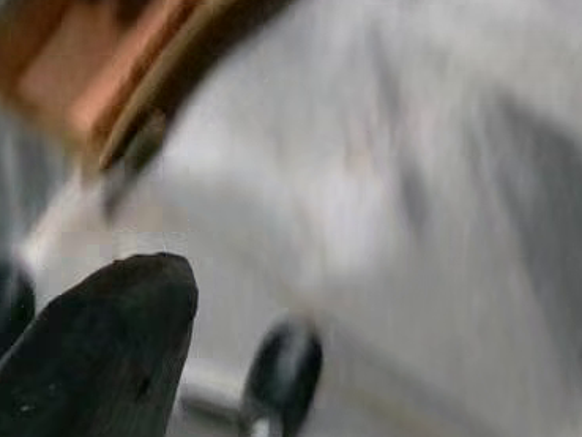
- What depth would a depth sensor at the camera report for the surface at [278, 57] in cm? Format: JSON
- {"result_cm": 69.9}
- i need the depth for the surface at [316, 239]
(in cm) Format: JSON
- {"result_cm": 66.2}
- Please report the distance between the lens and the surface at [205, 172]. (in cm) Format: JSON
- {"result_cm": 68.2}
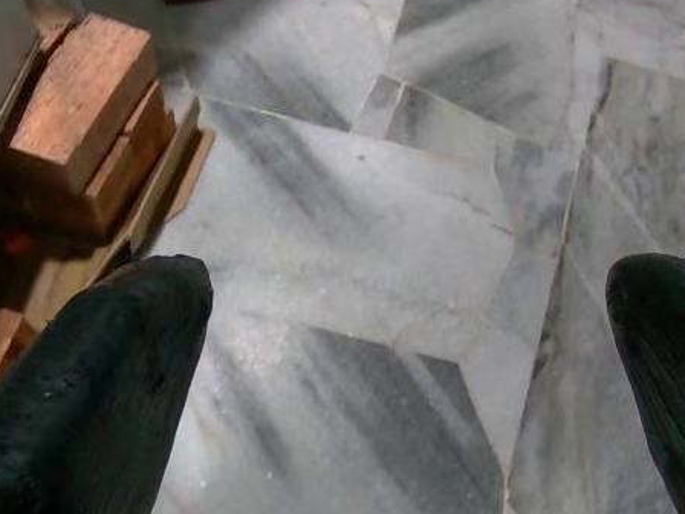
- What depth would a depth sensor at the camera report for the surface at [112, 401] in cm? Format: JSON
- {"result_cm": 6.6}
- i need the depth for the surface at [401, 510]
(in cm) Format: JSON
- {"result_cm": 71.7}
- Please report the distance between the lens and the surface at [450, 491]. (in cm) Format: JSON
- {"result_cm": 73.3}
